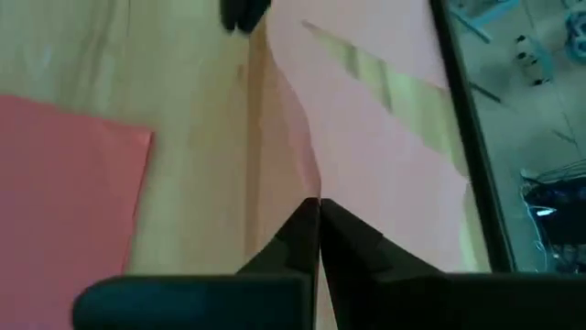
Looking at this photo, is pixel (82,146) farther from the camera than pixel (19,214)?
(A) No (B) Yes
(B) Yes
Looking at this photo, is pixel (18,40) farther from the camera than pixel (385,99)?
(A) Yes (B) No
(B) No
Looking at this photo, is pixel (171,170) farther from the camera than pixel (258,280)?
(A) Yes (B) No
(A) Yes
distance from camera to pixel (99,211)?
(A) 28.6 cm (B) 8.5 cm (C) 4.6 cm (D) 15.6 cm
(D) 15.6 cm
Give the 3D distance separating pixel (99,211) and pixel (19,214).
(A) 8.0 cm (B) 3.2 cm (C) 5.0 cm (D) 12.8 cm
(B) 3.2 cm
